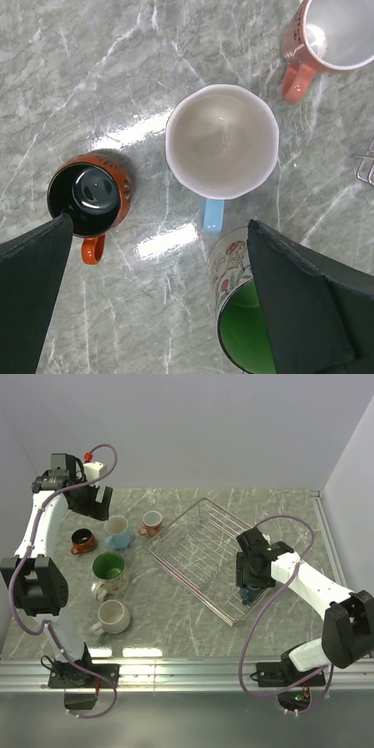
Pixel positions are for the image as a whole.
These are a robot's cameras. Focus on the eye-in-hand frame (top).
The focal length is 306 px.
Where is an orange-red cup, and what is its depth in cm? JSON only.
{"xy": [88, 195], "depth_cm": 33.2}
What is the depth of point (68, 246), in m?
0.146
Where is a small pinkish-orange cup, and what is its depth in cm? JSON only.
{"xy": [339, 32], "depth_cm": 28.2}
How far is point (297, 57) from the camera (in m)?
0.252
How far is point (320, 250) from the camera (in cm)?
35.2
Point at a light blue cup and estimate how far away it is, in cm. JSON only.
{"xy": [223, 140], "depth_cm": 32.6}
